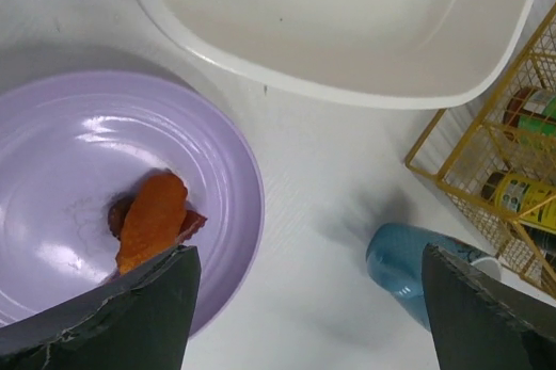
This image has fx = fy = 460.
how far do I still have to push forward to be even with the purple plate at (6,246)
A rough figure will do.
~6 centimetres
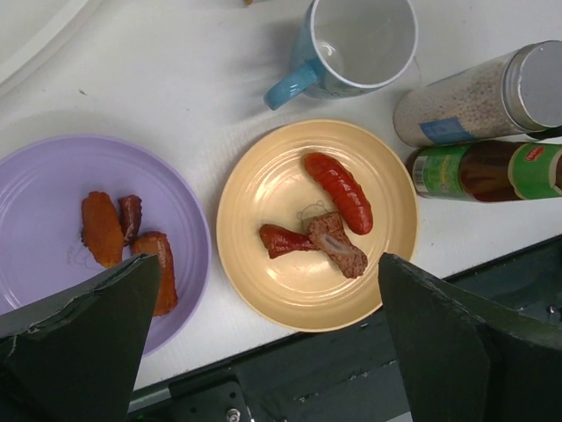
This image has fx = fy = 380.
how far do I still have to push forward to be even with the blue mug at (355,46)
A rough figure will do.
~25 centimetres
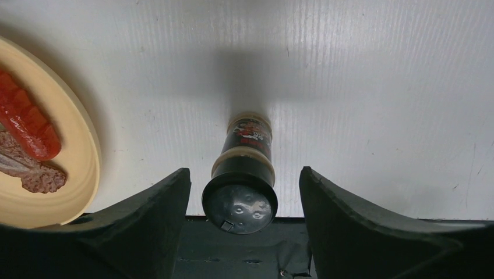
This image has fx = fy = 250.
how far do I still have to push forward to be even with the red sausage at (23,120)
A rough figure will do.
~6 centimetres
